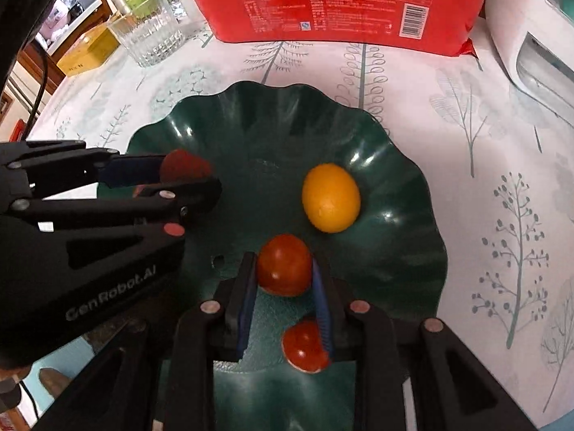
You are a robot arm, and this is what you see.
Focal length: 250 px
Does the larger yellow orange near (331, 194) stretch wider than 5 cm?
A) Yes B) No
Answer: B
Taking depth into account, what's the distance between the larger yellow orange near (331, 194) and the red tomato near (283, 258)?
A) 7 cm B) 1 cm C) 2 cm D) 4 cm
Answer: D
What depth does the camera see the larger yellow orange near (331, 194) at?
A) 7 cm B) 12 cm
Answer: B
